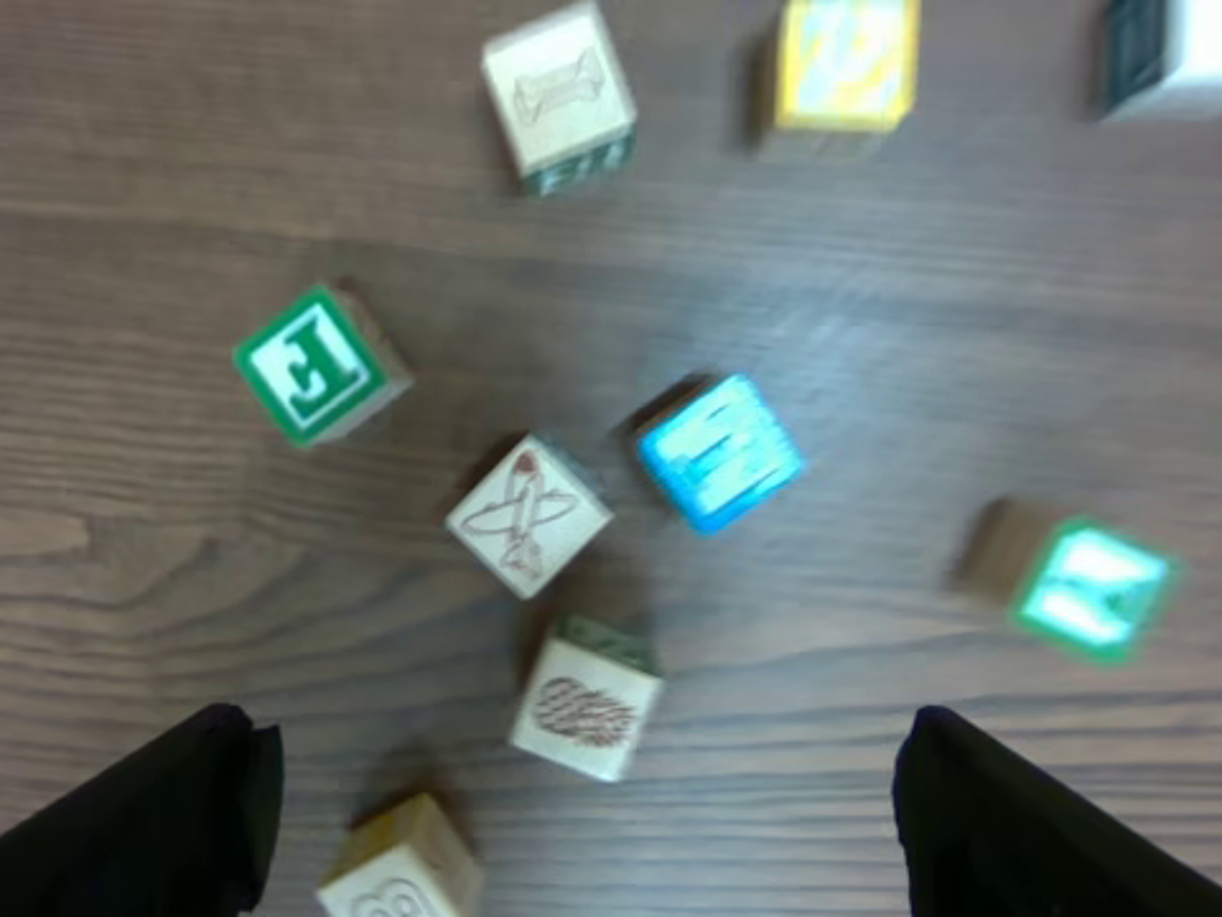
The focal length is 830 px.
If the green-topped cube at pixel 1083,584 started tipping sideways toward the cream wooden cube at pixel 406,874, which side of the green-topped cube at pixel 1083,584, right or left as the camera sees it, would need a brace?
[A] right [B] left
B
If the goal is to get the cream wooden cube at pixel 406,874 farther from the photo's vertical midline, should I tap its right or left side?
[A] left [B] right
B
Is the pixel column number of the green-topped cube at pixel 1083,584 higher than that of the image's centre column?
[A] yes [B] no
A
